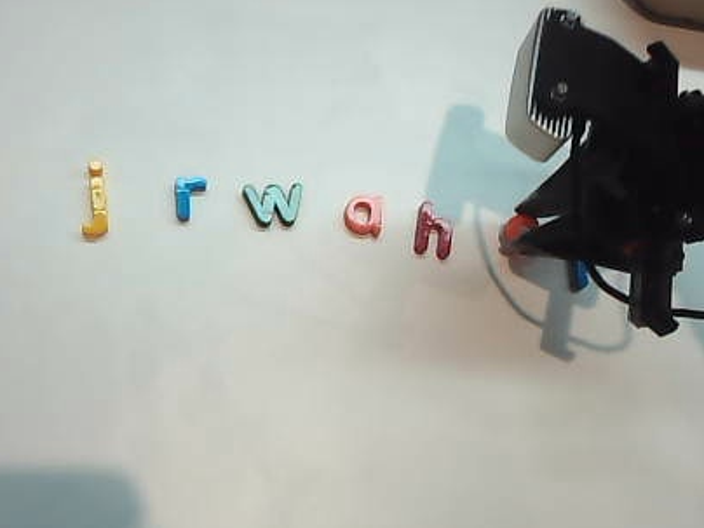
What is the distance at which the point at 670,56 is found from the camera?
1.416 feet

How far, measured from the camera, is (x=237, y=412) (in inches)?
15.96

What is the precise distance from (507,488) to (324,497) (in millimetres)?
101

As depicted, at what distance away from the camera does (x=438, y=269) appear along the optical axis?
45.8cm

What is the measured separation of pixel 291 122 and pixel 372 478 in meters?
0.210

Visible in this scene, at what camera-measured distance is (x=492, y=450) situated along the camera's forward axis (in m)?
0.426

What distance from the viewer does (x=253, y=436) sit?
402 millimetres

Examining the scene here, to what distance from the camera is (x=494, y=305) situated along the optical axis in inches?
18.00

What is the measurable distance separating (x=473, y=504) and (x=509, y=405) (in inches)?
2.34

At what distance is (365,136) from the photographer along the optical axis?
0.479m

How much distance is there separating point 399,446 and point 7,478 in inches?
7.49

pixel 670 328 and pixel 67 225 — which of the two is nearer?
pixel 670 328

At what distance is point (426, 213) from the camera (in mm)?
465

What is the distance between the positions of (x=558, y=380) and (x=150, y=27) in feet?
1.027

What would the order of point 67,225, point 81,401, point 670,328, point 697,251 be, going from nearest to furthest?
point 670,328 < point 81,401 < point 67,225 < point 697,251

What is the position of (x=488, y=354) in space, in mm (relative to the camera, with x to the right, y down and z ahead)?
(78, 52, 445)

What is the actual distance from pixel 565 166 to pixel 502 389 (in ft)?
0.419

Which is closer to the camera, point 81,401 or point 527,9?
point 81,401

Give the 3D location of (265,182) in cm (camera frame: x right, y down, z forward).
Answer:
(-4.9, -4.6, 45.5)

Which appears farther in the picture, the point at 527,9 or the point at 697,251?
the point at 527,9

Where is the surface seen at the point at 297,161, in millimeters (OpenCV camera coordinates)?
(-32, -59, 464)

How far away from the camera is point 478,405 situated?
43.3cm

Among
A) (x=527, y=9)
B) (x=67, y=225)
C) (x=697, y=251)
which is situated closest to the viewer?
(x=67, y=225)
